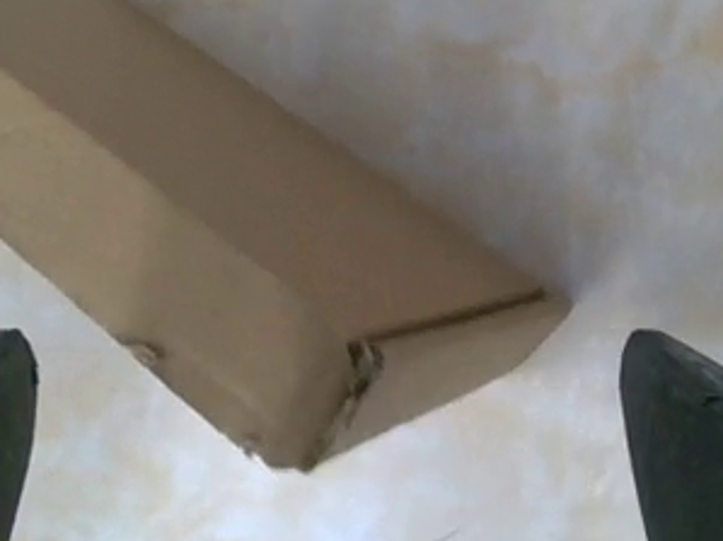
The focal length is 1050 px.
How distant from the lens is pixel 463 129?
1.088 ft

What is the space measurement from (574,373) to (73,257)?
164 mm

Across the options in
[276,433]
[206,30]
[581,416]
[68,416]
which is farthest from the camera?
[68,416]

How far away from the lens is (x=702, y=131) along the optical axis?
29.9cm

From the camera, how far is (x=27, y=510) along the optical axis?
1.397ft

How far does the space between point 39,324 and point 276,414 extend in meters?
0.242

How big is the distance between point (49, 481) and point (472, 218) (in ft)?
0.681

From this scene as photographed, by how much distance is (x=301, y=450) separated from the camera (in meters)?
0.202

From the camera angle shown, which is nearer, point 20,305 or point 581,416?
point 581,416

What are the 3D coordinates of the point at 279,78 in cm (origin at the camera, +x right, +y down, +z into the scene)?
(-2.9, -6.7, 36.0)

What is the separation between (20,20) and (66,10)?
3.8 cm

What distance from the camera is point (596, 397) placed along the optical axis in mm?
319

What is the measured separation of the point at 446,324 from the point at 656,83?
0.371 ft

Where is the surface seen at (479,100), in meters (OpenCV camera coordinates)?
(0.037, -0.054, 0.328)

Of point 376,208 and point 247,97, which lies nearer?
point 376,208

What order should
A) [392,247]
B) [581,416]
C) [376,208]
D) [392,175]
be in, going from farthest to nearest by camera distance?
[392,175], [581,416], [376,208], [392,247]

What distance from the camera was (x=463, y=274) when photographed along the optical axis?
11.24 inches

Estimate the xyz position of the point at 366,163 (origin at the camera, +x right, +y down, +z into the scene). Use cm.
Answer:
(0.2, -3.6, 34.7)

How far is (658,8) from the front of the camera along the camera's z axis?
0.302 metres

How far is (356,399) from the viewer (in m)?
0.205

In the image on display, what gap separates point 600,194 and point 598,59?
4.1 cm

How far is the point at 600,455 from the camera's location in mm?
320
